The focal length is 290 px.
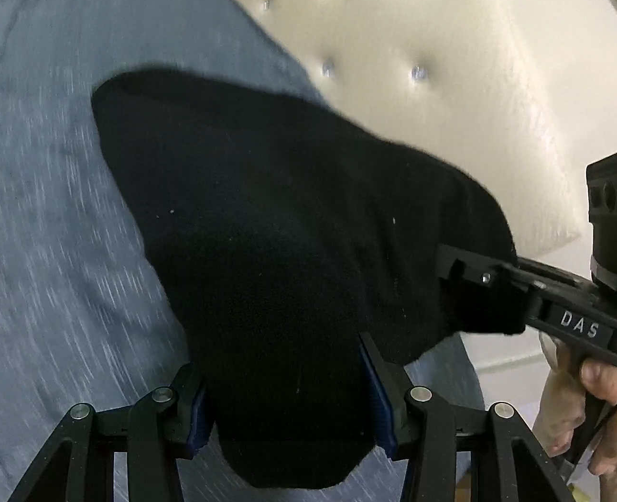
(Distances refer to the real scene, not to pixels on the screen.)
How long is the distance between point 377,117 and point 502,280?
0.277m

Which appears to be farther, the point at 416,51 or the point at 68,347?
the point at 416,51

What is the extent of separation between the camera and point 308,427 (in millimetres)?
82

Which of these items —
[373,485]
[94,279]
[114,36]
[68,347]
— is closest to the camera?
[68,347]

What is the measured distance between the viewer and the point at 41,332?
0.115 meters

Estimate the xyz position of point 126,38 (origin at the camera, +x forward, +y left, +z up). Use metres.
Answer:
(0.244, 0.216, 0.266)

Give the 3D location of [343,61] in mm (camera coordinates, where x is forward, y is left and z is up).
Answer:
(337, -51, 252)

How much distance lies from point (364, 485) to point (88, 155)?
335 millimetres

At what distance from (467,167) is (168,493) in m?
0.346

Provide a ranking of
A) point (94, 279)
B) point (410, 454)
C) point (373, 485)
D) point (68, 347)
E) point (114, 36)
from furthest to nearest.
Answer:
point (114, 36) → point (373, 485) → point (94, 279) → point (68, 347) → point (410, 454)

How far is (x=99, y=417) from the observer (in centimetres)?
5.8

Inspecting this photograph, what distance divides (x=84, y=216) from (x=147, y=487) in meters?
0.184

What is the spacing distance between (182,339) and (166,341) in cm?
1.0

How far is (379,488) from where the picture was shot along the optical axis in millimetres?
181

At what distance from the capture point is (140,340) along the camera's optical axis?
0.490 feet

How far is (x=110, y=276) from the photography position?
0.154m

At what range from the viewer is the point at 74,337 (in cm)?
12.6

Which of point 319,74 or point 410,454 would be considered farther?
point 319,74

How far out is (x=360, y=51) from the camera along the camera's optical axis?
31.7 centimetres

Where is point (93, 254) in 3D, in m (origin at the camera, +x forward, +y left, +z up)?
(0.153, 0.135, -0.001)

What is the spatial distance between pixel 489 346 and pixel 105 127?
47.4cm

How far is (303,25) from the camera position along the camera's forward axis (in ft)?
1.157

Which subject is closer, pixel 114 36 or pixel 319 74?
pixel 114 36
